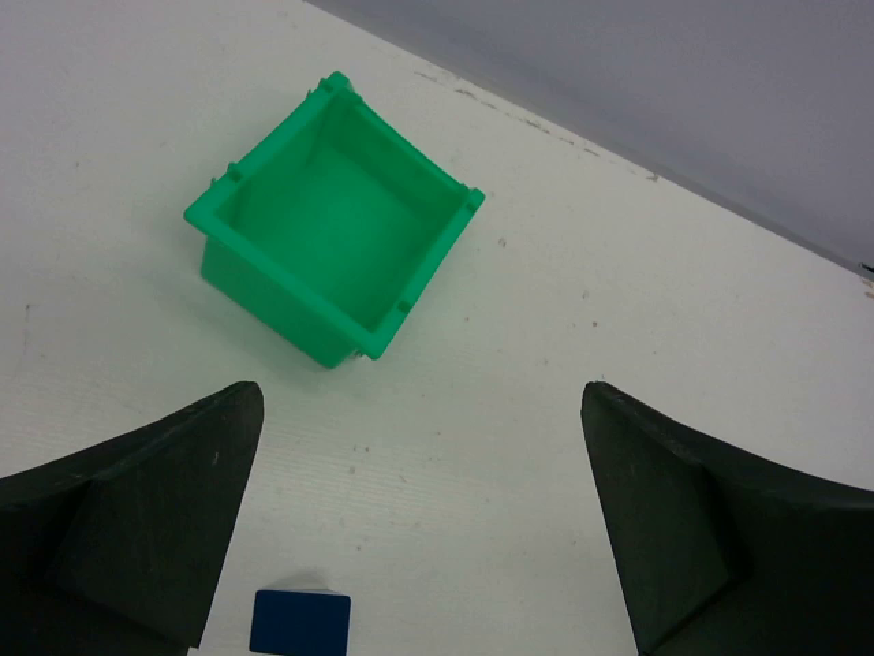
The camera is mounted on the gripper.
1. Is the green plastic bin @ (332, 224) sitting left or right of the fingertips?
left
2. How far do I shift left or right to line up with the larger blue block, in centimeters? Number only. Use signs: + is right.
-7.2
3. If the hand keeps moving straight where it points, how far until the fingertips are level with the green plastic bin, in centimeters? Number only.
23.5
